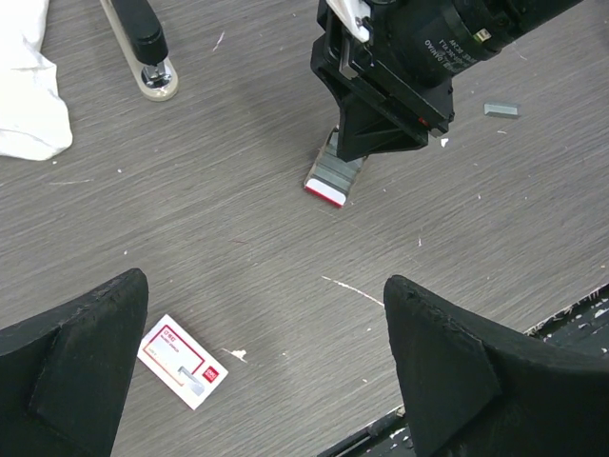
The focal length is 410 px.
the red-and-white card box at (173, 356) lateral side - Left
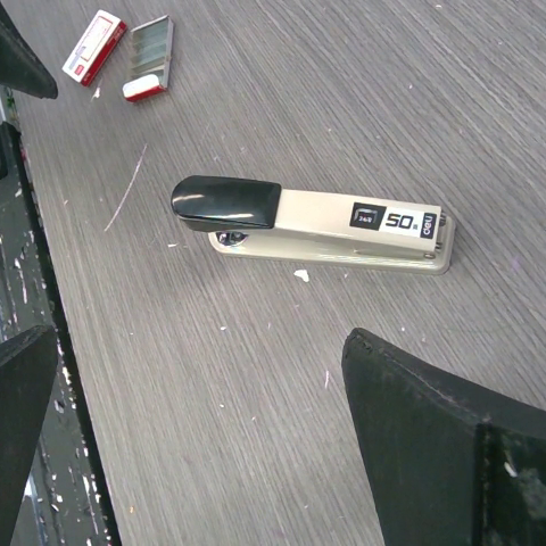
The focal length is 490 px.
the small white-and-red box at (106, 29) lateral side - Left
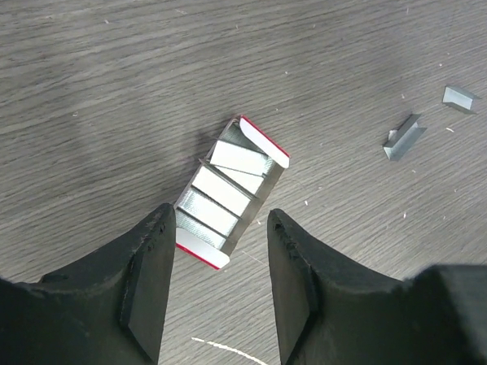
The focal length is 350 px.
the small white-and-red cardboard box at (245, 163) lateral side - Right
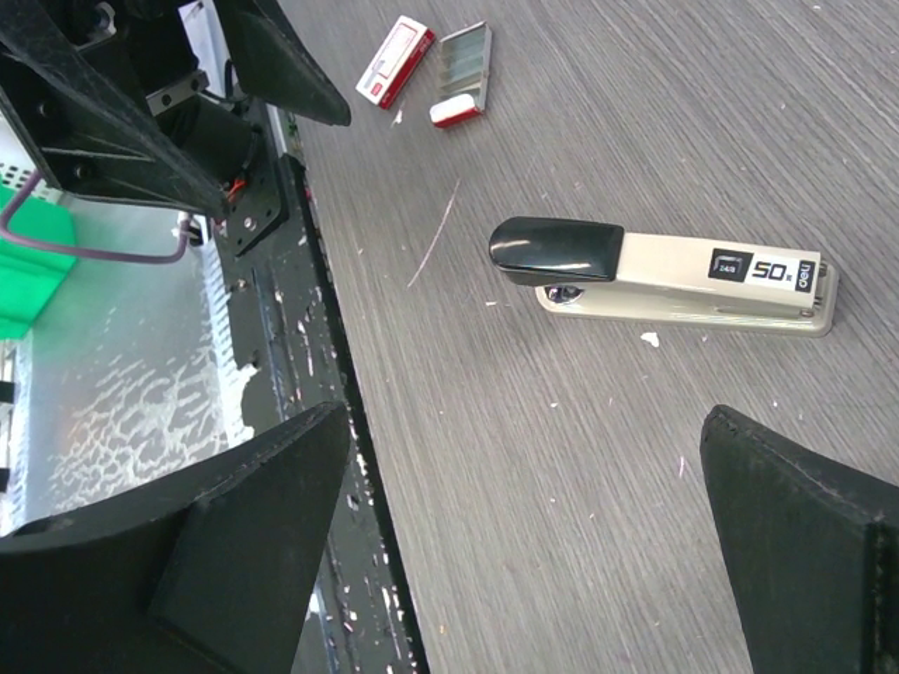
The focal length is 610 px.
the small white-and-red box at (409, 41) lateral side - Left
